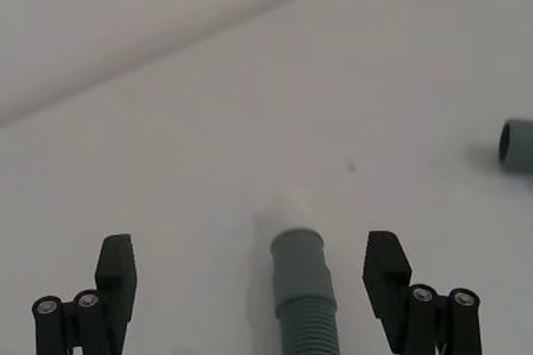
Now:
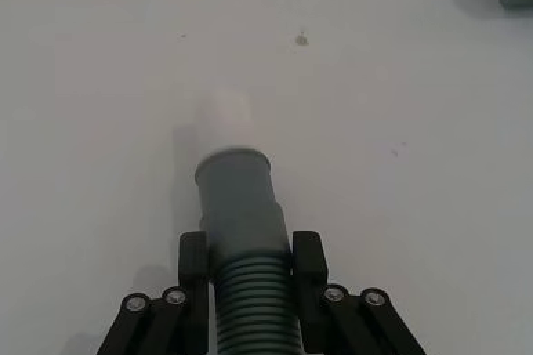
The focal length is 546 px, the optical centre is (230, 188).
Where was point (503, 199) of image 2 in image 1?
[482, 298]
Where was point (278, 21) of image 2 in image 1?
[338, 156]
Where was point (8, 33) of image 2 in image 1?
[152, 136]
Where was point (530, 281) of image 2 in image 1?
[495, 354]
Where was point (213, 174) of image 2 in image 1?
[283, 245]
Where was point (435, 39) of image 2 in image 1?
[448, 184]
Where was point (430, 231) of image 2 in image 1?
hidden
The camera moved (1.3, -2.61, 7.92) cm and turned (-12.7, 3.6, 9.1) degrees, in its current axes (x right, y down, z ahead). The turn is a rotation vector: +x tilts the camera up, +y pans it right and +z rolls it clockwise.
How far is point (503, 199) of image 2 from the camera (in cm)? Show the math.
Same point in image 1: (482, 298)
Lens distortion: small
Without the rotation = (482, 298) rotated by (12.7, -3.6, -9.1) degrees = (443, 138)
Disparity in y = 138 - 199 = -61 px
Pixels from centre = 138 - 188 = -50 px
Depth = (focal length * move down - pixels from centre * move ahead) / disparity = (546 * (-2.61) - (-50) * 7.92) / (-61) = (-1425.06 - (-396)) / (-61) = -1029.06 / (-61) = 16.9 cm
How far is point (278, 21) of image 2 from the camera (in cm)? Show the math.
Same point in image 1: (338, 156)
Lens distortion: small
Without the rotation = (338, 156) rotated by (12.7, -3.6, -9.1) degrees = (290, 18)
Disparity in x = 290 - 278 = 12 px
Pixels from centre = 290 - 230 = 60 px
Depth = (focal length * move right - pixels from centre * move ahead) / disparity = (546 * 1.3 - 60 * 7.92) / 12 = (709.8 - 475.2) / 12 = 234.6 / 12 = 19.6 cm
